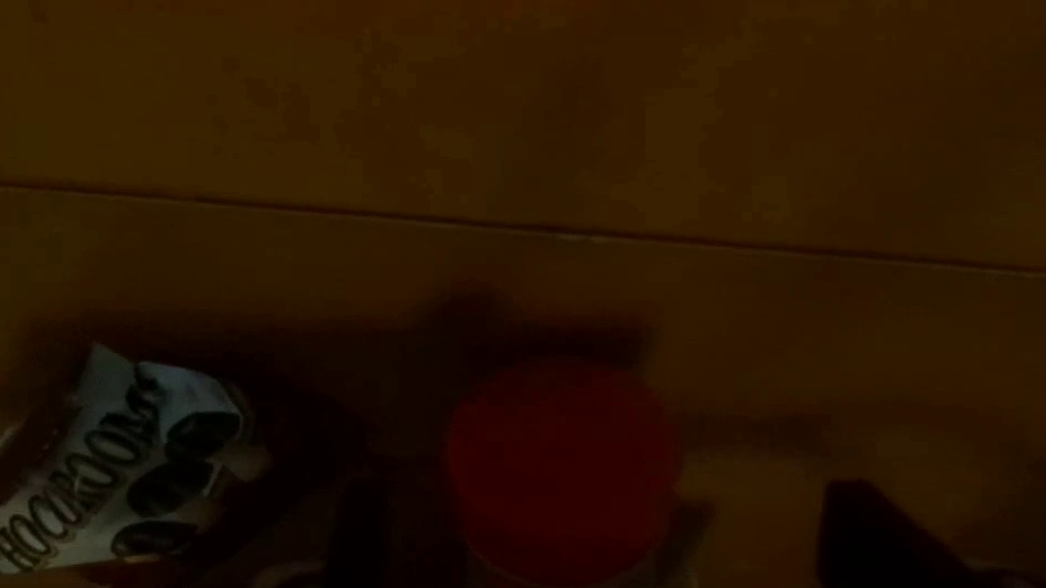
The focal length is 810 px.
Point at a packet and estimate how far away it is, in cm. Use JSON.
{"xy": [110, 478], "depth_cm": 17.6}
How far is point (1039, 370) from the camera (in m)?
0.20
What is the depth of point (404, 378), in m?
0.21
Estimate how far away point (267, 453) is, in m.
0.20
